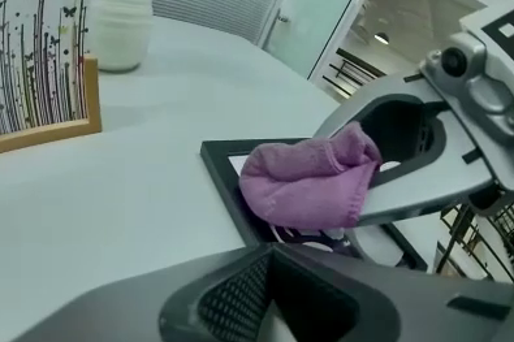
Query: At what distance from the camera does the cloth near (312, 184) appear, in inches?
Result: 4.0 inches
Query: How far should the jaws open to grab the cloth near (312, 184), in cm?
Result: 4.8 centimeters
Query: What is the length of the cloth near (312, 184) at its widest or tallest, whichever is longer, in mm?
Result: 78 millimeters
